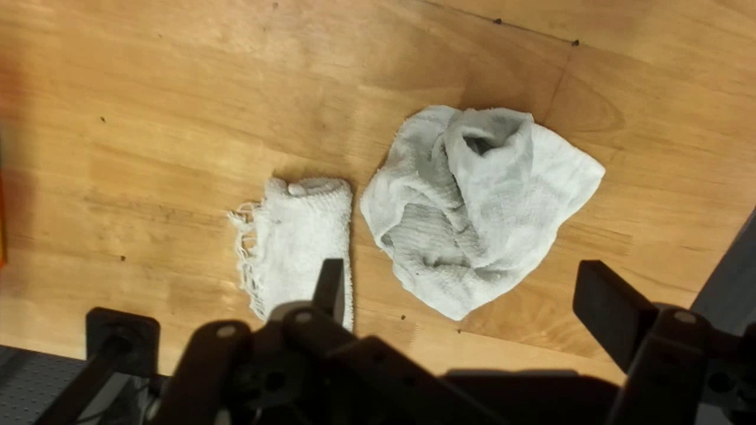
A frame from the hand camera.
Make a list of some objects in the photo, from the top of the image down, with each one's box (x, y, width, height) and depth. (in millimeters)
- folded white towel: [360, 106, 244, 214], 353 mm
- folded white towel: [229, 178, 124, 152], 399 mm

